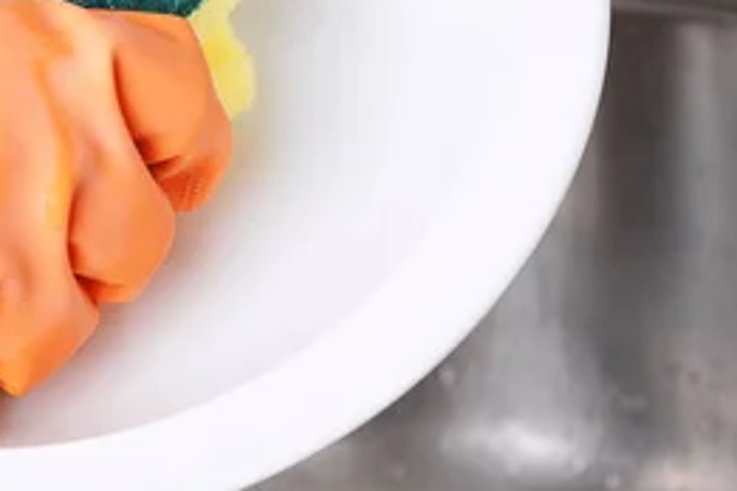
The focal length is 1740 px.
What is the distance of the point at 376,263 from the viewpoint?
0.53 meters

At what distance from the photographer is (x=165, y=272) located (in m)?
0.56

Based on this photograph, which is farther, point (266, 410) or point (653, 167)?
point (653, 167)

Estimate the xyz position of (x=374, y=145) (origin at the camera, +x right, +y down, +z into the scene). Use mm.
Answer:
(2, -33, 573)

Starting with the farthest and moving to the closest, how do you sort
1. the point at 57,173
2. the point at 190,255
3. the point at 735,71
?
the point at 735,71, the point at 190,255, the point at 57,173

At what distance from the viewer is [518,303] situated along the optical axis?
2.76ft

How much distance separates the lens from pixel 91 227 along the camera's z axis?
1.53 feet

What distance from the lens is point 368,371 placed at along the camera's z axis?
0.49m

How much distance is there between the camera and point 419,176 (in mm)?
546

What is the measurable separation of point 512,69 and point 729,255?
1.00ft

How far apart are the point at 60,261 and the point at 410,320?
10 centimetres

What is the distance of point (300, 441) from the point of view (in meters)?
0.48

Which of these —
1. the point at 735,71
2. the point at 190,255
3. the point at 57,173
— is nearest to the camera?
the point at 57,173

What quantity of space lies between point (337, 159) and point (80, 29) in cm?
14

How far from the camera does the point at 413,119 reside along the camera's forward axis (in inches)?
22.4

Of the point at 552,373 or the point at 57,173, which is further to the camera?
the point at 552,373

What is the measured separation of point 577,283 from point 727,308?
0.07 meters

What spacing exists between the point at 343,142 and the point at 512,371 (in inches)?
11.5

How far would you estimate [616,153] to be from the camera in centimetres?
82

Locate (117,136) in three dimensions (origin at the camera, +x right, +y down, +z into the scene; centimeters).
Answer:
(-7, -3, 46)

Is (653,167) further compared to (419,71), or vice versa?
(653,167)

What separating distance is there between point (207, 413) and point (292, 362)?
3cm

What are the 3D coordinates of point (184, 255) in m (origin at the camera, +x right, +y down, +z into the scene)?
(-0.06, 0.00, 0.56)
